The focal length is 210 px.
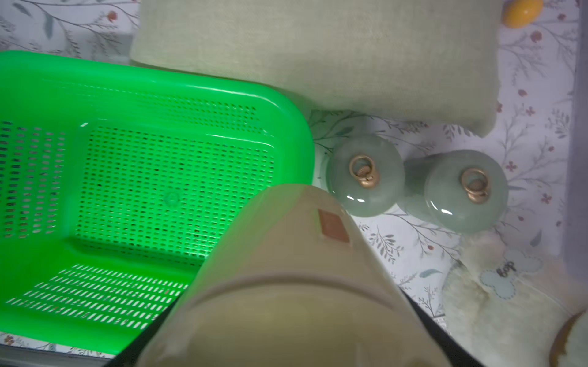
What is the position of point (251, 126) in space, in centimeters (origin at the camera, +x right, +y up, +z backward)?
(-5.2, 6.5, -27.0)

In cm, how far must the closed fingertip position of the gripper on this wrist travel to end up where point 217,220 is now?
23.4

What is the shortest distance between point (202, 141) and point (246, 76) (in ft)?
0.455

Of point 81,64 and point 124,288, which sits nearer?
point 81,64

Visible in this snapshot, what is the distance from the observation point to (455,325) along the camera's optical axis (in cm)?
26.0

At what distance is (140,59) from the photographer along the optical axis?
21.5 centimetres

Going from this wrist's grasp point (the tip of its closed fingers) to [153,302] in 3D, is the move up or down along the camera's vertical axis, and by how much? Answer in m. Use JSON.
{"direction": "down", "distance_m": 0.086}

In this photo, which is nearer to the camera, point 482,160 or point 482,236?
point 482,160

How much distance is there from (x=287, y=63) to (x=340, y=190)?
0.126 m

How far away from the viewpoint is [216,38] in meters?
0.187

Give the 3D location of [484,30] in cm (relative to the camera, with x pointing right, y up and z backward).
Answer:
(17.8, 12.9, -18.9)

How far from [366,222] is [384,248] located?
4.4cm

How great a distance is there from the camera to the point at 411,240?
29.6 cm

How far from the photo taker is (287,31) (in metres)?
0.183

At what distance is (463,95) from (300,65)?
16.5 centimetres

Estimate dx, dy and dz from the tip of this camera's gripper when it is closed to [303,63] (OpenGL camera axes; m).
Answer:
(0.011, 0.154, -0.100)

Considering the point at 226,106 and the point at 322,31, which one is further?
the point at 226,106

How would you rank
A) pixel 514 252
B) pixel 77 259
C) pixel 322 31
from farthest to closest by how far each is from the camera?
pixel 77 259 → pixel 514 252 → pixel 322 31

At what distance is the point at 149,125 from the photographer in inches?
11.93

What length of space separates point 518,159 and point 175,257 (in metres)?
0.510

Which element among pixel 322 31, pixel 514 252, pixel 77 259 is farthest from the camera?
pixel 77 259

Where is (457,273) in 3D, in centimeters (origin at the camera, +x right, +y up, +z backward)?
(22.5, -11.9, -27.9)

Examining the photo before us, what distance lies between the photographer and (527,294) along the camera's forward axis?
201 mm

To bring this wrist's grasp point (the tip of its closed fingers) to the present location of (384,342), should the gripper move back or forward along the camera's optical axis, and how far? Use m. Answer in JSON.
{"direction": "back", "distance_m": 0.051}

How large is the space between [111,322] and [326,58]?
1.096 feet

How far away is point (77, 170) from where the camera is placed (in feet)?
1.023

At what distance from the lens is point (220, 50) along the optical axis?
0.628 ft
